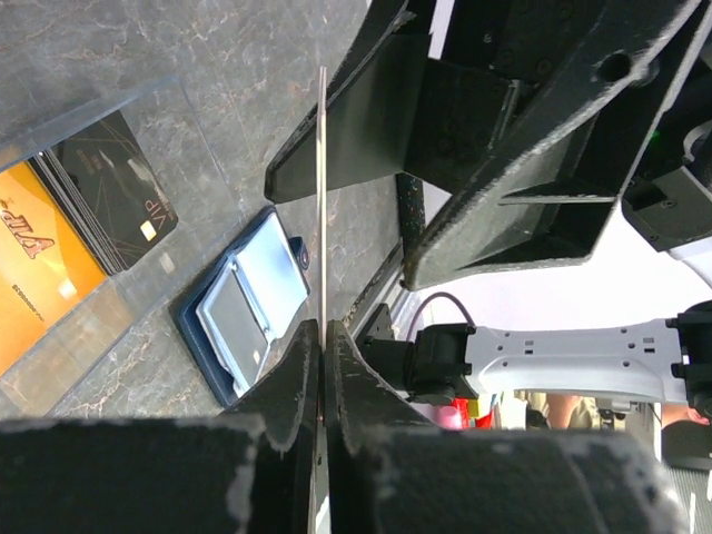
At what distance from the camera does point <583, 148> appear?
0.165 m
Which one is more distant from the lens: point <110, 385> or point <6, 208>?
point <110, 385>
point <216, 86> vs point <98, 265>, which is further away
point <216, 86>
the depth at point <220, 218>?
0.385 m
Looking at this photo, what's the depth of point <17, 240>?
0.234 m
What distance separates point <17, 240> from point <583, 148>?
0.259 m
